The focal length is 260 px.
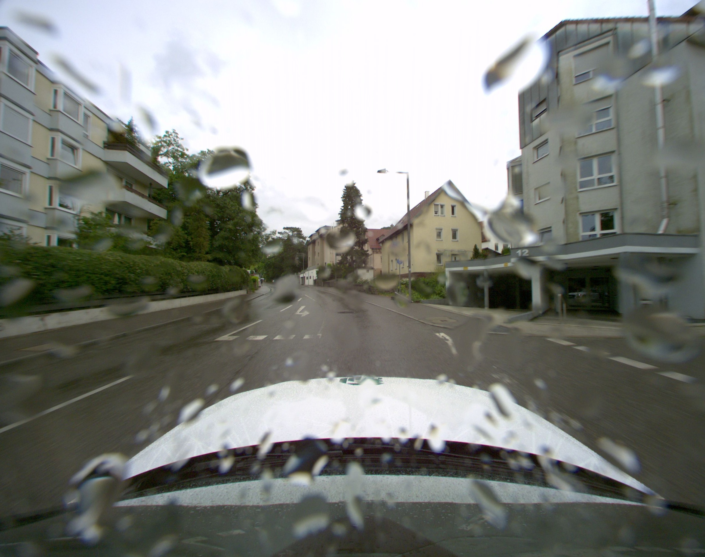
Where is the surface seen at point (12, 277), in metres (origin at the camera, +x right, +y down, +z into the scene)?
(-8.57, 0.02, 6.55)

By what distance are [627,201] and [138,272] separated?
70.9 ft

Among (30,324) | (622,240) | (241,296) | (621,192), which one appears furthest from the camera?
(241,296)

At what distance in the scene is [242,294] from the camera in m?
25.3

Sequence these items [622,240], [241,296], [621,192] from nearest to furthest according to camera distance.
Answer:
[622,240], [621,192], [241,296]

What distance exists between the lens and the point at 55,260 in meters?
7.65

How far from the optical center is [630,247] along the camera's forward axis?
30.8ft

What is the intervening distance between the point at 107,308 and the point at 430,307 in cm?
1332

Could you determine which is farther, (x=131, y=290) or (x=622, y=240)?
(x=131, y=290)

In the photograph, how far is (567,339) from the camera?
5787 mm

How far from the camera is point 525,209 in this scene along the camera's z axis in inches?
702

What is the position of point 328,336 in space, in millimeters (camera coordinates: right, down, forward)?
(-795, 1594, 7205)

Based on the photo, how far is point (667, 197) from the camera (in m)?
10.7

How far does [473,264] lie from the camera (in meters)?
17.0

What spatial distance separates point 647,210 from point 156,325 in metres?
20.3

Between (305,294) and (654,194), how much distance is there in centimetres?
2616

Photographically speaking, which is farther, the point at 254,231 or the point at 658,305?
the point at 254,231

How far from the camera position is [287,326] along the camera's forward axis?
9.06 meters

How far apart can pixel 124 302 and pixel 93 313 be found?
1471 millimetres

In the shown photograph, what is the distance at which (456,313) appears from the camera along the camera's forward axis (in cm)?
1045

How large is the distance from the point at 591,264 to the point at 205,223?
81.1 feet

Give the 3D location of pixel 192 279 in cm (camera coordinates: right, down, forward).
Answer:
(-924, 17, 1478)

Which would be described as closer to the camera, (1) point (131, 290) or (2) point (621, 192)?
(1) point (131, 290)
